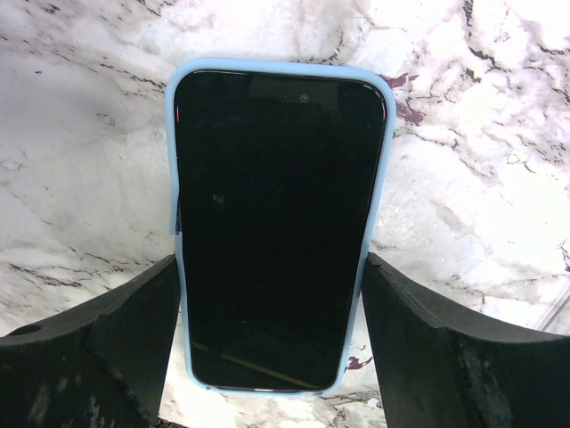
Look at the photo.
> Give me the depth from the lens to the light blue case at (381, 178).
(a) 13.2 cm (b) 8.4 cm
a
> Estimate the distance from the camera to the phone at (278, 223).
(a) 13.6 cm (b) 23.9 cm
a
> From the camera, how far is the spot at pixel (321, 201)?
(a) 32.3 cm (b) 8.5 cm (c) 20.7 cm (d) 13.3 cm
d
